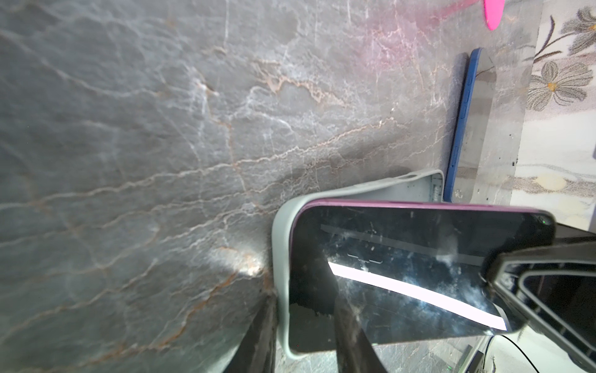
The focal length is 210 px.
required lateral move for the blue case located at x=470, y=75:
Right
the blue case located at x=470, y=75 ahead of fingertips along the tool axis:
0.163m
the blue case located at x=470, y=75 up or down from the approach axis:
Up
